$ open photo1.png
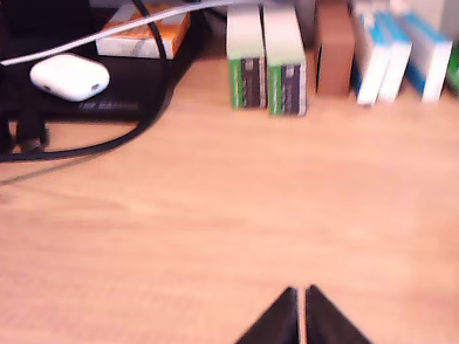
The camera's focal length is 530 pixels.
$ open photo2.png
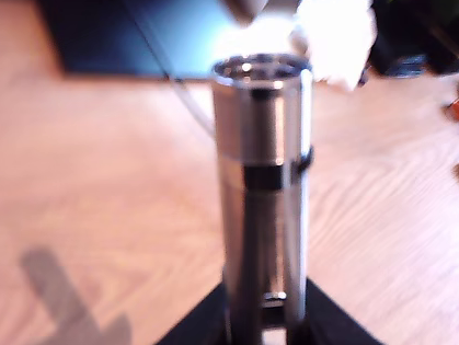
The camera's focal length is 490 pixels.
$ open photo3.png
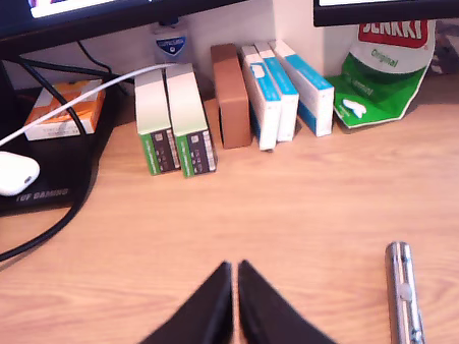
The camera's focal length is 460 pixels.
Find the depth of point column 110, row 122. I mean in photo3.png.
0.539m.

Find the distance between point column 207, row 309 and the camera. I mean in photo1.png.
0.274m.

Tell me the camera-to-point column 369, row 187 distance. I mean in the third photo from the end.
0.357m.

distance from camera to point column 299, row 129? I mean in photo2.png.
0.078m.

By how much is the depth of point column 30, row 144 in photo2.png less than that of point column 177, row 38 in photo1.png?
0.206m.

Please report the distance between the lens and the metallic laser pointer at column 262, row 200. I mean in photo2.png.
0.082m.

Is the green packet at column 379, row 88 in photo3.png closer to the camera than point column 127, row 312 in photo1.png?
No.

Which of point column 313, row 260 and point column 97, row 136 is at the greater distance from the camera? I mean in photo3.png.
Point column 97, row 136.

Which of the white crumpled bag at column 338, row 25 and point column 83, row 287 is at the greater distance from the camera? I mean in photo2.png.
The white crumpled bag at column 338, row 25.

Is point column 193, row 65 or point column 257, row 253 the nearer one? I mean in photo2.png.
Point column 257, row 253.

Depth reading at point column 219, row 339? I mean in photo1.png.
0.257m.

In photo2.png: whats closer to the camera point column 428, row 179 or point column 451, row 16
Point column 428, row 179.

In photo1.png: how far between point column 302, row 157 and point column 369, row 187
0.060m.

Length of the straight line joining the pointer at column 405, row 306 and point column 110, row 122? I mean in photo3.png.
0.385m.

